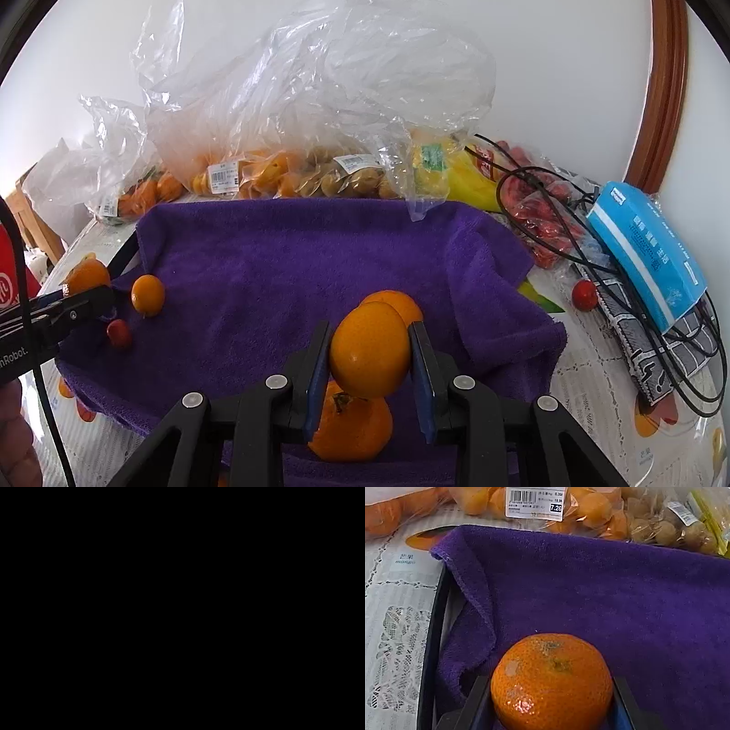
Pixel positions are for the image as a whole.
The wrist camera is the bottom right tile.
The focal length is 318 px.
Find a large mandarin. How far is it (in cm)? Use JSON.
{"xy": [551, 692], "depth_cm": 9.5}
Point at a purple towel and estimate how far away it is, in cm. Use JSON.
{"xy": [660, 607], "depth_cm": 25.1}
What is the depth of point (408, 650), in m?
0.184
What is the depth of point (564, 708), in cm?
9.4
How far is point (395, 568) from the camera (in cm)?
22.7
